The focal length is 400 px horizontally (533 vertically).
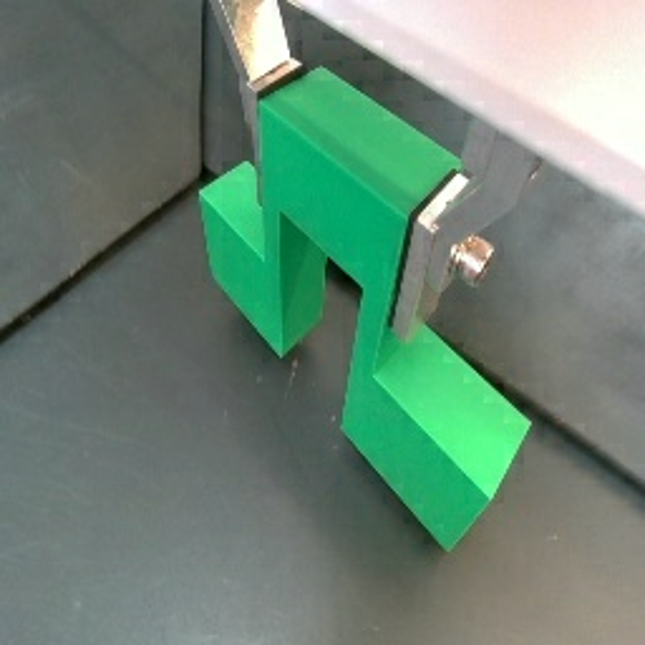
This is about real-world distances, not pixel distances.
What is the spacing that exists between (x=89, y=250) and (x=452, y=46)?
24.8 cm

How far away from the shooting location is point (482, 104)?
71 mm

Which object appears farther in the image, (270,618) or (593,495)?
(593,495)

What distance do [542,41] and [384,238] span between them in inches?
2.48

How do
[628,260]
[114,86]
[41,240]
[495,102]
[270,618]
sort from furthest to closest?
[114,86] > [41,240] > [628,260] > [270,618] > [495,102]

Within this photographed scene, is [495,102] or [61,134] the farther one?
[61,134]

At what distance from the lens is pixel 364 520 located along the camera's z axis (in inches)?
7.02

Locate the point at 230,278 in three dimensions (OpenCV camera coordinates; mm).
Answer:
(-47, -19, 219)

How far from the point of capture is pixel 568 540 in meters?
0.174

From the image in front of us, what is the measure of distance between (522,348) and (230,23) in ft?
0.568

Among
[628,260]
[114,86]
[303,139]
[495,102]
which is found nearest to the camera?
[495,102]

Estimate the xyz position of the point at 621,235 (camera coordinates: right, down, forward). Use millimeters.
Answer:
(144, -32, 184)

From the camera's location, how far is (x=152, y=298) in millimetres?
245

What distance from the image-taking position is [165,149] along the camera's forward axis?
0.282 m

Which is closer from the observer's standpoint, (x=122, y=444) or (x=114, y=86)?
(x=122, y=444)

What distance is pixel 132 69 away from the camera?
270 mm

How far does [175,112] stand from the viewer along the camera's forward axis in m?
0.288

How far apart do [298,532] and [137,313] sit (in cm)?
14.0

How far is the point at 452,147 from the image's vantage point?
8.60 inches

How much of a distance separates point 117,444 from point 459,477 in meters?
0.160

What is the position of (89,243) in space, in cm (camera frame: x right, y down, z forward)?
(-14.4, -4.0, 25.1)

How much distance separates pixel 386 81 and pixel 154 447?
20.2 cm

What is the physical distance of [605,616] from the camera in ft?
0.524
